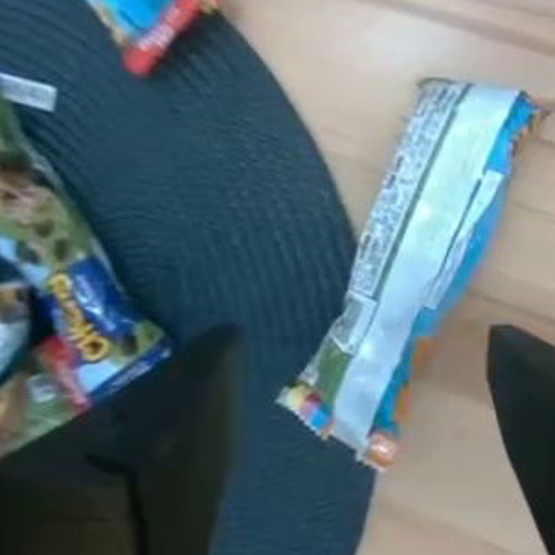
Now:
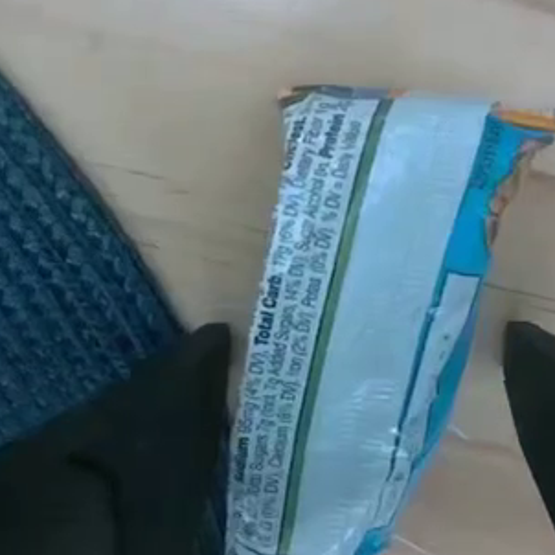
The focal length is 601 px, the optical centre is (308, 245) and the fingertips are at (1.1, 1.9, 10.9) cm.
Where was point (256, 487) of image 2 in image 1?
[370, 262]
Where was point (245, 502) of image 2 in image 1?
[361, 269]
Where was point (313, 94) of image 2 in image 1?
[433, 81]
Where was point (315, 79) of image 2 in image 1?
[433, 82]
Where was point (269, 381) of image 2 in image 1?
[387, 208]
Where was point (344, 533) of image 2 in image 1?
[410, 299]
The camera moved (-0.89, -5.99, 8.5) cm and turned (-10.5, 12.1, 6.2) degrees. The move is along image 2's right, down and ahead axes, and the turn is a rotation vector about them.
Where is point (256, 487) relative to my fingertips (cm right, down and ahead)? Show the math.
In image 1: (370, 262)
Lens distortion: small
Corrected for the turn = (370, 262) rotated by (10.5, -12.1, -6.2) degrees = (238, 151)
Shift in y = 151 - 487 = -336 px
Pixels from centre = 151 - 245 = -94 px
Depth = (focal length * move down - pixels from centre * move ahead) / shift = (601 * (-5.99) - (-94) * 8.5) / (-336) = (-3599.99 - (-799)) / (-336) = -2800.99 / (-336) = 8.3 cm
Right of the camera = (x - centre x) * depth / focal length = (256 - 308) * 8.3 / 601 = -0.7 cm
Down from the camera = (y - centre y) * depth / focal length = (487 - 245) * 8.3 / 601 = 3.3 cm
Offset = (right, down, depth) - fingertips = (-0.7, 3.3, 8.3) - (1.1, 1.9, 10.9) = (-1.8, 1.4, -2.6) cm
Between the fingers? maybe
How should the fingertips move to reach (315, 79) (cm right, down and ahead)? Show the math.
In image 1: (433, 82)
Lens distortion: small
Corrected for the turn = (433, 82) rotated by (10.5, -12.1, -6.2) degrees = (283, -46)
Shift in y = -46 - 79 = -125 px
Pixels from centre = -46 - 245 = -291 px
Depth = (focal length * move down - pixels from centre * move ahead) / shift = (601 * (-5.99) - (-291) * 8.5) / (-125) = (-3599.99 - (-2473.5)) / (-125) = -1126.49 / (-125) = 9.0 cm
Right of the camera = (x - centre x) * depth / focal length = (315 - 308) * 9.0 / 601 = 0.1 cm
Down from the camera = (y - centre y) * depth / focal length = (79 - 245) * 9.0 / 601 = -2.5 cm
Offset = (right, down, depth) - fingertips = (0.1, -2.5, 9.0) - (1.1, 1.9, 10.9) = (-1.0, -4.4, -1.9) cm
Between the fingers? no
